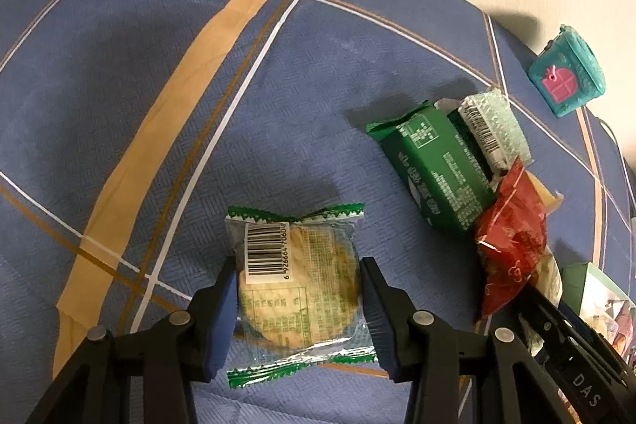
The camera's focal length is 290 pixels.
If someone meant to list the red packet @ (509, 235) and the barcode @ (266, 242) from right to left but mistakenly went left to right, which would they name first, the red packet @ (509, 235) or the barcode?
=> the barcode
Should the operator aim the camera further left or right to push the red packet @ (509, 235) out of the frame sooner?
=> left
One statement says the green box @ (442, 174) is right of the image centre; another says it is left. Which should be accepted, the first or the second?
=> the first
